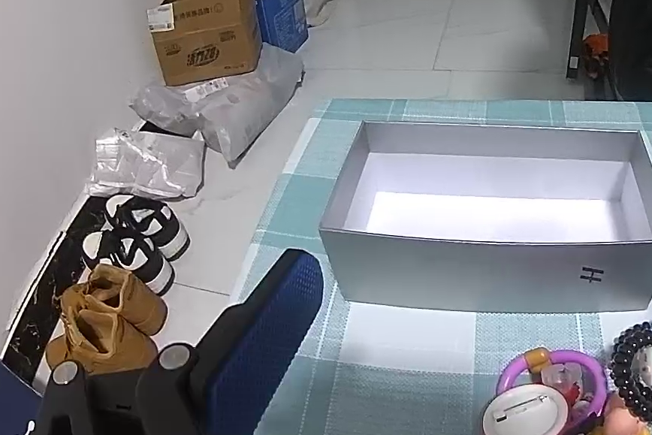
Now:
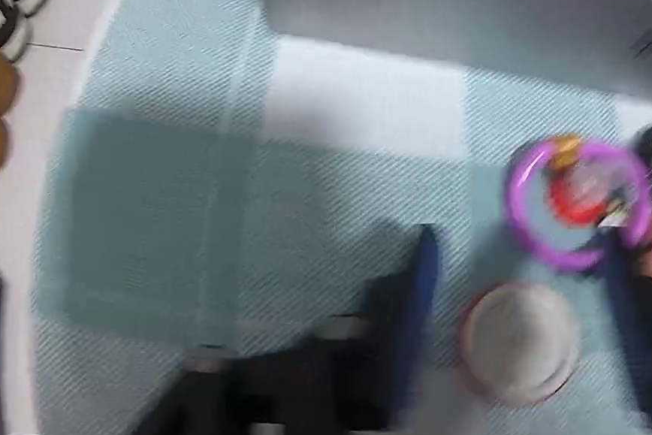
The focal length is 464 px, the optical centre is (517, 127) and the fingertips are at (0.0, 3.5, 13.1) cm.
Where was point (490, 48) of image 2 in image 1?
[485, 295]
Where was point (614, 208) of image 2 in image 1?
[577, 397]
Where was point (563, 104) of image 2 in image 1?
[551, 323]
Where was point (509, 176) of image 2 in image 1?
[499, 382]
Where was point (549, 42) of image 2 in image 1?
[522, 285]
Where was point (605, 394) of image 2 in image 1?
out of view
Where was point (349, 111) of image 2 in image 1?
[395, 347]
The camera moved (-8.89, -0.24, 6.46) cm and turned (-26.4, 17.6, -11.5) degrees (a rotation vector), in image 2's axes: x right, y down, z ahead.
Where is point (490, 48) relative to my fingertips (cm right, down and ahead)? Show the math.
Match in image 1: (485, 295)
Lens distortion: small
With the camera's turn undone = (485, 295) rotated by (26.4, -17.6, 11.5) degrees = (325, 53)
Disparity in x = 325 - 490 = -165 px
Pixels from centre = 325 - 517 = -192 px
Depth = (focal length * move right - pixels from centre * move ahead) / disparity = (464 * (-8.89) - (-192) * 6.46) / (-165) = (-4124.96 - (-1240.32)) / (-165) = -2884.64 / (-165) = 17.5 cm
Right of the camera = (x - centre x) * depth / focal length = (490 - 517) * 17.5 / 464 = -1.0 cm
Down from the camera = (y - centre y) * depth / focal length = (48 - 127) * 17.5 / 464 = -3.0 cm
Offset = (right, down, depth) - fingertips = (-1.0, -3.0, 17.5) - (0.0, 3.5, 13.1) = (-1.0, -6.5, 4.4) cm
If I closed now, would that point be between the fingertips? no
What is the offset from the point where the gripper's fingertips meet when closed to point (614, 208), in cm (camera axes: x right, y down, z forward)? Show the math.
Match in image 1: (577, 397)
Lens distortion: noticeable, but triangulation still works here
With the camera's turn undone = (577, 397) rotated by (26.4, -17.6, 11.5) degrees = (404, 152)
Disparity in x = 404 - 614 = -210 px
Pixels from centre = 404 - 517 = -113 px
Depth = (focal length * move right - pixels from centre * move ahead) / disparity = (464 * (-8.89) - (-113) * 6.46) / (-210) = (-4124.96 - (-729.98)) / (-210) = -3394.98 / (-210) = 16.2 cm
Right of the camera ~ 3.5 cm
Down from the camera ~ 2.9 cm
Offset = (right, down, depth) - fingertips = (3.5, 2.9, 16.2) - (0.0, 3.5, 13.1) = (3.5, -0.6, 3.1) cm
If I closed now, would that point be between the fingertips? no
